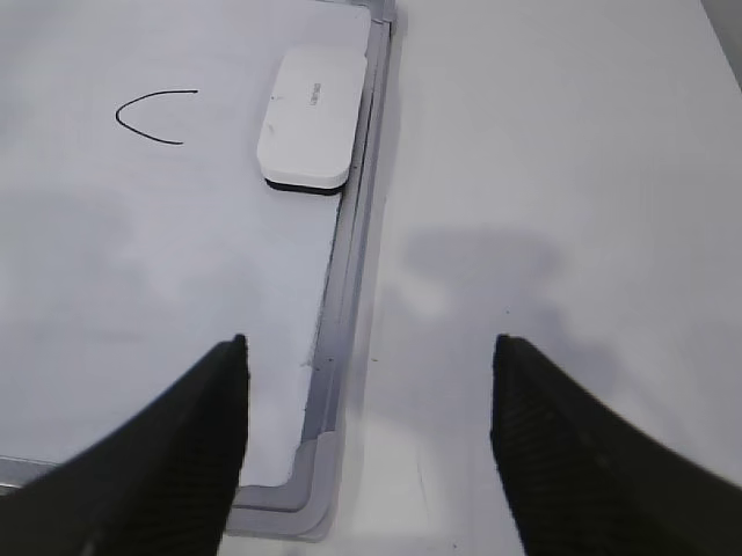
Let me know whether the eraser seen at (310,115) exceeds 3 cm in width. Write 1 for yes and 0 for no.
1
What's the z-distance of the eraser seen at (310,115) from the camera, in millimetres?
Roughly 380 mm from the viewpoint.
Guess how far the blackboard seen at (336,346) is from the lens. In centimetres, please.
The camera is 32.2 cm from the blackboard seen at (336,346).
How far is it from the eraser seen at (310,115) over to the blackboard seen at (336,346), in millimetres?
About 158 mm, straight-line.
